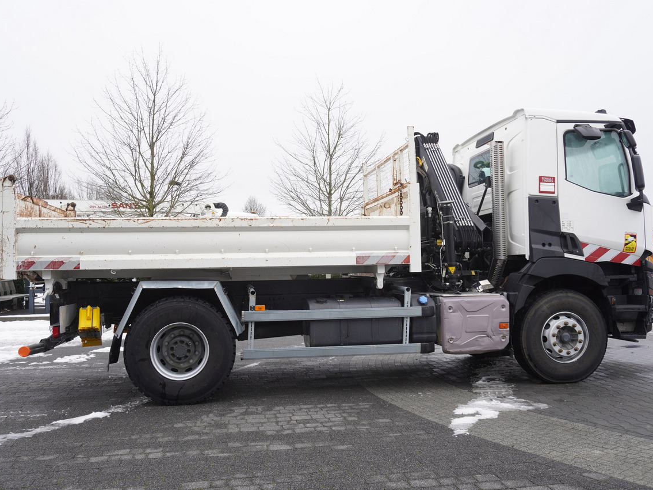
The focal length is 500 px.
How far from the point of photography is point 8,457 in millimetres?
3777

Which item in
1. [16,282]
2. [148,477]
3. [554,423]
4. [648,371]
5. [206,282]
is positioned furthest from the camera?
[16,282]

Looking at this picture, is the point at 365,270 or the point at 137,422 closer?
the point at 137,422

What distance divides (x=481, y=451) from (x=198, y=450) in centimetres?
218

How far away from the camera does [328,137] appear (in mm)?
17126

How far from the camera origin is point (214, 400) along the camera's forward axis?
213 inches

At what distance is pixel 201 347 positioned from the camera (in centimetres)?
525

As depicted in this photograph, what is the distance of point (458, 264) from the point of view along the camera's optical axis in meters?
6.14

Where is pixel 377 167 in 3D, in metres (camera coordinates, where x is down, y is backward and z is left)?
(-1.10, -7.10, -0.72)

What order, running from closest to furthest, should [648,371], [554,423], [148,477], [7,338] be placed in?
[148,477] → [554,423] → [648,371] → [7,338]

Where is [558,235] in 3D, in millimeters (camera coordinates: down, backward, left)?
(-117, -6027, -2777)

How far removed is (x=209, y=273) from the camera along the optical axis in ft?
18.2

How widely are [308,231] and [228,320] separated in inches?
51.6

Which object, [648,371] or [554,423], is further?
[648,371]

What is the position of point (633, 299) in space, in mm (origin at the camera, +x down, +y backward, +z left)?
(680, -6262, -3814)

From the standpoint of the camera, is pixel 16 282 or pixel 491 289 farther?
pixel 16 282

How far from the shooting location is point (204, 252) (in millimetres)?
5218

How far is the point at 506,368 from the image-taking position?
7073 millimetres

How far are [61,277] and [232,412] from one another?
2342mm

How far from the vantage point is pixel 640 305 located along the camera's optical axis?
622cm

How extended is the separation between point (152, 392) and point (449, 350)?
3.26 m

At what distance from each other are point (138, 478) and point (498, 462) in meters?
2.51

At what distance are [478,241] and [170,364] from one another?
386 cm
